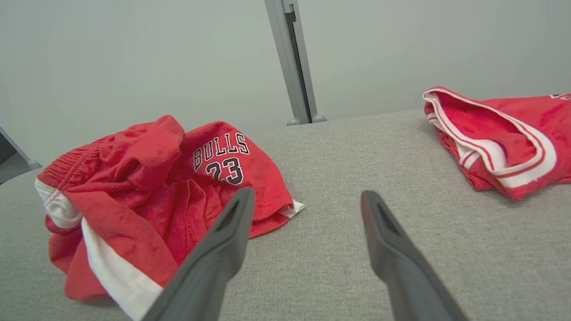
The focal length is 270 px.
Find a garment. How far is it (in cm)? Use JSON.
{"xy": [137, 191], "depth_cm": 20.7}
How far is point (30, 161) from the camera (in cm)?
92.5
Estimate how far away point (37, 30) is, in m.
0.640
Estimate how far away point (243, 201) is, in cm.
9.5
